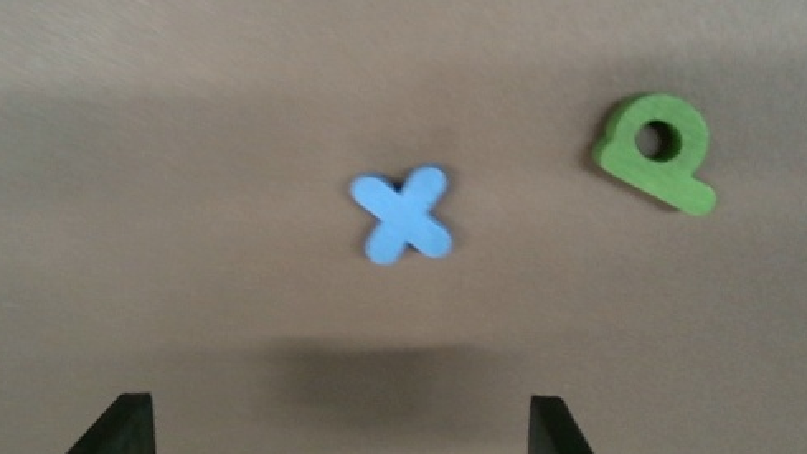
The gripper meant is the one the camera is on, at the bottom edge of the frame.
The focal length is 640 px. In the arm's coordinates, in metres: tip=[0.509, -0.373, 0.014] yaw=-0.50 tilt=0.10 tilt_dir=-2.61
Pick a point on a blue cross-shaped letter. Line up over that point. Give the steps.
Blue cross-shaped letter: pixel (403, 212)
Spot straight below the gripper: (349, 393)
Error right in the image ≈ 0.017 m
Error up in the image ≈ 0.055 m
Image right, in the arm's axes = (cos(yaw), sin(yaw)) = (cos(-0.50), sin(-0.50)) = (0.878, -0.479)
Image up, in the arm's axes = (-sin(yaw), cos(yaw)) = (0.479, 0.878)
Move = error right × image right + error up × image up = 0.017 × (0.878, -0.479) + 0.055 × (0.479, 0.878) = (0.041, 0.040) m
Target = tip + move = (0.509, -0.373) + (0.041, 0.040) = (0.550, -0.333) m
Length of the move = √(0.041² + 0.040²) = 0.057 m
Lined up already (within 0.02 m)? 0.057 ≥ 0.02, so no
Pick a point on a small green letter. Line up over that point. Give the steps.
Small green letter: pixel (664, 175)
Spot straight below the gripper: (349, 393)
Error right in the image ≈ 0.082 m
Error up in the image ≈ 0.064 m
Image right, in the arm's axes = (cos(yaw), sin(yaw)) = (cos(-0.50), sin(-0.50)) = (0.878, -0.479)
Image up, in the arm's axes = (-sin(yaw), cos(yaw)) = (0.479, 0.878)
Move = error right × image right + error up × image up = 0.082 × (0.878, -0.479) + 0.064 × (0.479, 0.878) = (0.103, 0.017) m
Target = tip + move = (0.509, -0.373) + (0.103, 0.017) = (0.612, -0.356) m
Length of the move = √(0.103² + 0.017²) = 0.104 m
Lined up already (within 0.02 m)? 0.104 ≥ 0.02, so no
